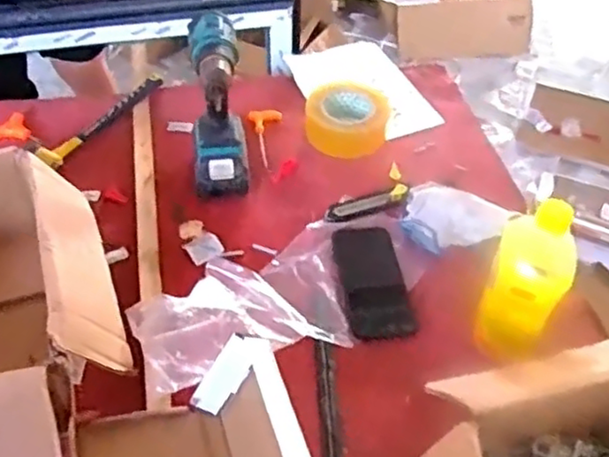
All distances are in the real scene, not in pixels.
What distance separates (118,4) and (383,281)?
2.482 ft

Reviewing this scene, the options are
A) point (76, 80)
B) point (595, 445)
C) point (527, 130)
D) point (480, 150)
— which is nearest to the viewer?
point (595, 445)

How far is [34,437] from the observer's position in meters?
0.625

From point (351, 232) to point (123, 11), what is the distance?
2.139ft

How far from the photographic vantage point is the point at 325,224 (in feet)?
3.015

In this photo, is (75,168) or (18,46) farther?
(18,46)

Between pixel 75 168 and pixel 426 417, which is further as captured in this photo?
pixel 75 168

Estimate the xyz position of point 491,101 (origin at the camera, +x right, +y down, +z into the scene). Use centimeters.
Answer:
(68.2, -46.9, 247.2)

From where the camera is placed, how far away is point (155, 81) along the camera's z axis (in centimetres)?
111.2

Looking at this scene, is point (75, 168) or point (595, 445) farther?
point (75, 168)

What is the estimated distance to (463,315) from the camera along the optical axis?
83.9 cm

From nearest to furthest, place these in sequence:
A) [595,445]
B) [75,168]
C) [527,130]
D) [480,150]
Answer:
[595,445] → [75,168] → [480,150] → [527,130]

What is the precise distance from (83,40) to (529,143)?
1.734 meters

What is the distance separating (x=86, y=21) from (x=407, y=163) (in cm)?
66.2

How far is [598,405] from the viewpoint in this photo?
0.644 m

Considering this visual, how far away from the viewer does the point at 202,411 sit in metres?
0.732

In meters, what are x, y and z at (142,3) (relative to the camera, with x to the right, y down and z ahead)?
(-0.305, -0.424, 1.220)

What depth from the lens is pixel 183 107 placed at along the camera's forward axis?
110.0cm

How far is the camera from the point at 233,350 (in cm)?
67.8

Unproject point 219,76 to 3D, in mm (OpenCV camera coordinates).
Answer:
(-100, -180, 776)

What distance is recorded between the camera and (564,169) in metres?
2.251

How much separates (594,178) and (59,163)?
183.0cm

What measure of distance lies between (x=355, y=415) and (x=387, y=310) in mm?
131
